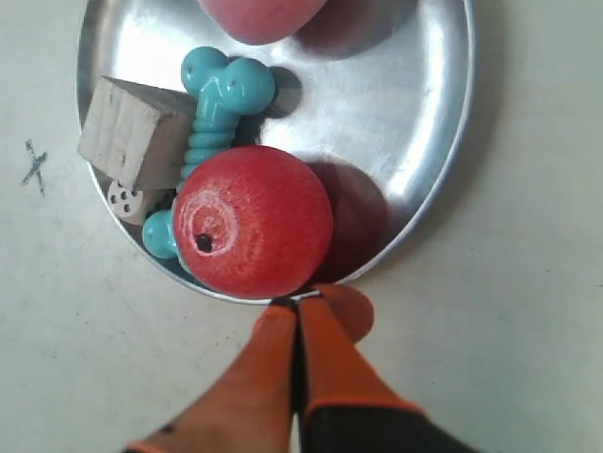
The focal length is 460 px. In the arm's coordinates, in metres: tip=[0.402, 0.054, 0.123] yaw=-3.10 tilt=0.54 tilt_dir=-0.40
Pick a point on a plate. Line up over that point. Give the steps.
Plate: pixel (371, 103)
Going straight down, the gripper lands at: (421, 238)
Offset right in the picture: about -0.031 m
Offset up in the picture: about 0.069 m
Picture right, in the arm's axes = (cos(yaw), sin(yaw)) = (cos(-3.10), sin(-3.10)) = (-0.999, -0.042)
Picture up, in the arm's axes = (-sin(yaw), cos(yaw)) = (0.042, -0.999)
Move = offset right * picture right + offset up * picture up = -0.031 * (-0.999, -0.042) + 0.069 * (0.042, -0.999) = (0.034, -0.068) m
Goal = tip + move = (0.402, 0.054) + (0.034, -0.068) = (0.436, -0.014) m
Distance to move = sqrt(0.034^2 + (-0.068)^2) = 0.076 m
Already lined up (within 0.02 m)? 0.076 >= 0.02, so no
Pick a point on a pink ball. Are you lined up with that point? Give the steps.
Pink ball: pixel (252, 21)
Going straight down, the gripper lands at: (421, 238)
Offset right in the picture: about -0.077 m
Offset up in the picture: about 0.104 m
Picture right, in the arm's axes = (cos(yaw), sin(yaw)) = (cos(-3.10), sin(-3.10)) = (-0.999, -0.042)
Picture up, in the arm's axes = (-sin(yaw), cos(yaw)) = (0.042, -0.999)
Move = offset right * picture right + offset up * picture up = -0.077 * (-0.999, -0.042) + 0.104 * (0.042, -0.999) = (0.081, -0.101) m
Goal = tip + move = (0.402, 0.054) + (0.081, -0.101) = (0.483, -0.047) m
Distance to move = sqrt(0.081^2 + (-0.101)^2) = 0.129 m
Lined up (within 0.02 m)? 0.129 >= 0.02, so no
